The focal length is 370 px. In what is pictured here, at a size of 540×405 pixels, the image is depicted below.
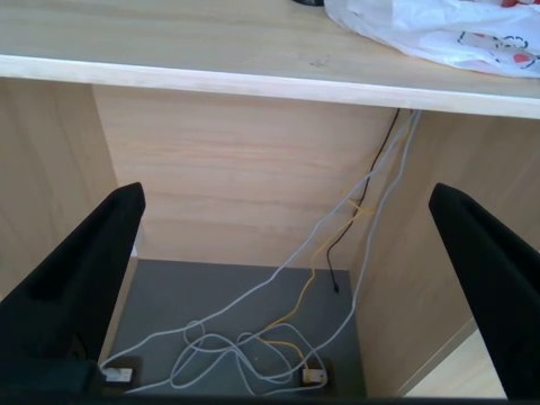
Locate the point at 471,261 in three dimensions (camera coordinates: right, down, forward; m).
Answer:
(0.058, 0.017, 0.107)

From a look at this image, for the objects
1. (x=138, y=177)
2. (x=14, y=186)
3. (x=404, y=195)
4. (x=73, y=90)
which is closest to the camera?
(x=14, y=186)

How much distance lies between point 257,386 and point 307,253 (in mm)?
441

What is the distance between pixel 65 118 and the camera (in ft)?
2.468

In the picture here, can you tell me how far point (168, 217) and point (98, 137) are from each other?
0.338 metres

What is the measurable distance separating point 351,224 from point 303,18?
2.690ft

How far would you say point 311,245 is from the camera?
1.233m

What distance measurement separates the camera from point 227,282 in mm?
1265

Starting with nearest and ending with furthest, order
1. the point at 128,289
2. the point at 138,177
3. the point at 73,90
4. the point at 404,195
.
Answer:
the point at 73,90 < the point at 404,195 < the point at 138,177 < the point at 128,289

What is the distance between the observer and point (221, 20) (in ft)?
1.219

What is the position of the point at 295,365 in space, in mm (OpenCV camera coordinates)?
(76, 485, 1101)

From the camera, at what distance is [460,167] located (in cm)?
68.2

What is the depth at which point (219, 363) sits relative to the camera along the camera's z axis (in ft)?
3.576

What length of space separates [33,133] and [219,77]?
54.3cm

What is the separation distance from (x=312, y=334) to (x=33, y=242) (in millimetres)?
828

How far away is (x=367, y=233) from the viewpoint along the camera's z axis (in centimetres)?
113.0

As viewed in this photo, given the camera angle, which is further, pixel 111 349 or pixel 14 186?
pixel 111 349

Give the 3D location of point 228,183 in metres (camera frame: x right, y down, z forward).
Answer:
(-0.114, -0.050, 1.053)

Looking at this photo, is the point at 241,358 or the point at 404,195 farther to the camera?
the point at 241,358

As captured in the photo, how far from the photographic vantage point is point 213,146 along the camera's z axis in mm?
965

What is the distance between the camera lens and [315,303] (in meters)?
1.234

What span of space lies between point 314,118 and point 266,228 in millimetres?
419

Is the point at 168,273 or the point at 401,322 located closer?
the point at 401,322
